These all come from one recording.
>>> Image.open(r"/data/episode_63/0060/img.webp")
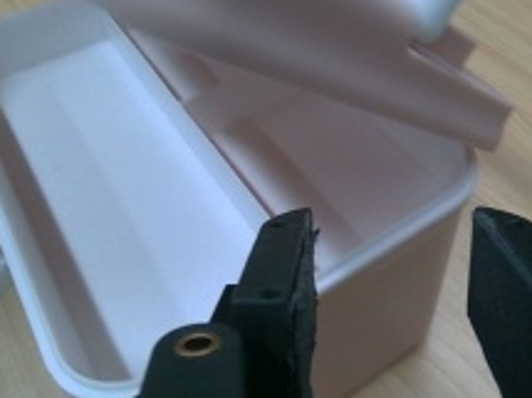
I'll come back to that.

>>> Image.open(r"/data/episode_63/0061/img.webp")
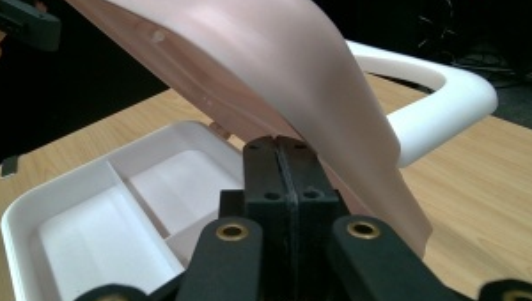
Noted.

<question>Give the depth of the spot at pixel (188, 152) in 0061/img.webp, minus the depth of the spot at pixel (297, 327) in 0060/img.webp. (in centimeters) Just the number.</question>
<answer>23.9</answer>
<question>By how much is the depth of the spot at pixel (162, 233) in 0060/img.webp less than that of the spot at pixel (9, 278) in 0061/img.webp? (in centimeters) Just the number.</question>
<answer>15.0</answer>
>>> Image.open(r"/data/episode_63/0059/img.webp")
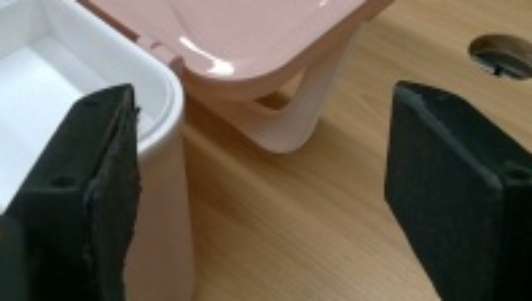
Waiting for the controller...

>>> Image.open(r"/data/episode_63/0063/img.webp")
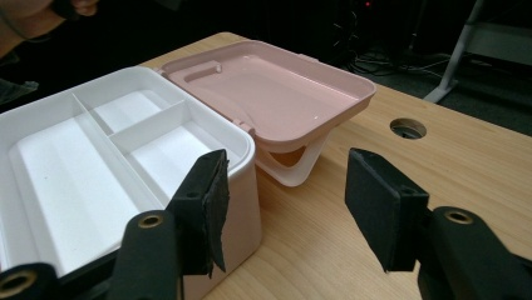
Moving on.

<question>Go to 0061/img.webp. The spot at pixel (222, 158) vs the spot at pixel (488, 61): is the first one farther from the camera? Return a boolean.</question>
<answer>false</answer>
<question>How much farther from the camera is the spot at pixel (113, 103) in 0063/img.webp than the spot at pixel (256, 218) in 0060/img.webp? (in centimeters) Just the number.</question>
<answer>9.0</answer>
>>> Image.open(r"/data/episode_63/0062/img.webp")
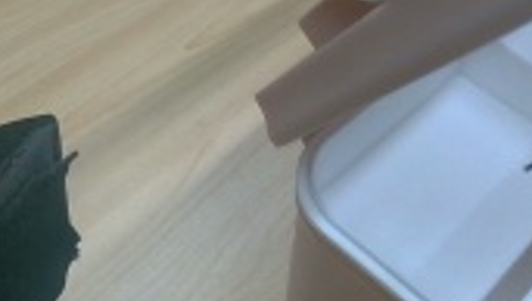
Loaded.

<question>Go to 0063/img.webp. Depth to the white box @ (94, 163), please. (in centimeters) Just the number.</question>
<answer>23.2</answer>
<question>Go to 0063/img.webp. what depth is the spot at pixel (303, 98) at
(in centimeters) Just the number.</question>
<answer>31.6</answer>
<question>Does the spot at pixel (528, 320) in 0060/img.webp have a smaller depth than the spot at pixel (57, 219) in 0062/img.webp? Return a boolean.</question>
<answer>true</answer>
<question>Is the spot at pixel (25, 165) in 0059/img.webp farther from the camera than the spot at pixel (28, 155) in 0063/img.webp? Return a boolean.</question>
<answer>false</answer>
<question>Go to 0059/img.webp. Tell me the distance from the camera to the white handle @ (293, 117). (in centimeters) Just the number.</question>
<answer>28.6</answer>
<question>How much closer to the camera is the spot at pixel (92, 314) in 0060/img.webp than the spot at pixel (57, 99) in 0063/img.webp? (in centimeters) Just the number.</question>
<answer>6.9</answer>
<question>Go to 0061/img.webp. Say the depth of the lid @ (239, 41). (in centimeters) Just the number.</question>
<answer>8.5</answer>
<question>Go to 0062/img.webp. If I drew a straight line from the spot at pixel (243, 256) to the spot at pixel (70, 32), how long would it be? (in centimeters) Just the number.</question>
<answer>18.8</answer>
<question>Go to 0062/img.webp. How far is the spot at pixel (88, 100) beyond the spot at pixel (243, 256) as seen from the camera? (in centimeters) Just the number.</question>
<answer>5.3</answer>
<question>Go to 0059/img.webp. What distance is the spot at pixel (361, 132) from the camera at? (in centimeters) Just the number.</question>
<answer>36.2</answer>
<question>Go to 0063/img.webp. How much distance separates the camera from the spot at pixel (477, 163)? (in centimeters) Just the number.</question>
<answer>33.5</answer>
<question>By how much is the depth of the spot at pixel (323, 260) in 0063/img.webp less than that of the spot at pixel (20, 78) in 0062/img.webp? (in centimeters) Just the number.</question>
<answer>13.3</answer>
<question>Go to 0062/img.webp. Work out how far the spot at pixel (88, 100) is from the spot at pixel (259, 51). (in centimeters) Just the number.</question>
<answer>10.8</answer>
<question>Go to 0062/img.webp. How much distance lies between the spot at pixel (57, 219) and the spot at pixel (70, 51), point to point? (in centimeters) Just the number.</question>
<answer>33.3</answer>
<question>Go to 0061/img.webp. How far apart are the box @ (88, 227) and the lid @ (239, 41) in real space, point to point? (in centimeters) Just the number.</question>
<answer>22.8</answer>
